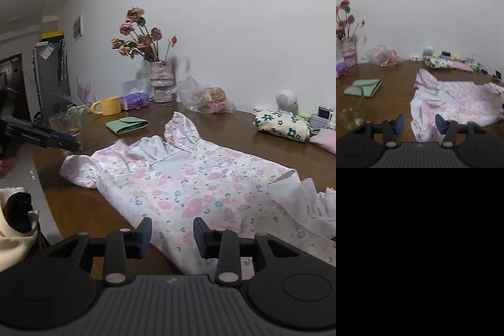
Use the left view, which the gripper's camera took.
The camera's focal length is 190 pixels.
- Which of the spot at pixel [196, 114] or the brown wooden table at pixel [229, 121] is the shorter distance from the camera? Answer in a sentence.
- Comparing the spot at pixel [196, 114] with the brown wooden table at pixel [229, 121], the nearer to the camera is the brown wooden table at pixel [229, 121].
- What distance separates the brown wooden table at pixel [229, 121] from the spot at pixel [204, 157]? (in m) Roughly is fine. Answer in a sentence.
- The brown wooden table at pixel [229, 121] and the spot at pixel [204, 157] are 0.34 m apart.
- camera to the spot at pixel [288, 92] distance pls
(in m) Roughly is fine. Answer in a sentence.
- Seen from the camera, the spot at pixel [288, 92] lies at a depth of 0.56 m.
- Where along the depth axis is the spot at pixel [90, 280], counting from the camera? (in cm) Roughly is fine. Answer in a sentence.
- The spot at pixel [90, 280] lies at roughly 5 cm from the camera.
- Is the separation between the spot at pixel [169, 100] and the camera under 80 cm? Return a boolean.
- false
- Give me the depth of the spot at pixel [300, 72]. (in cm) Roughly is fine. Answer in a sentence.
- The distance between the lens and the spot at pixel [300, 72] is 53 cm.
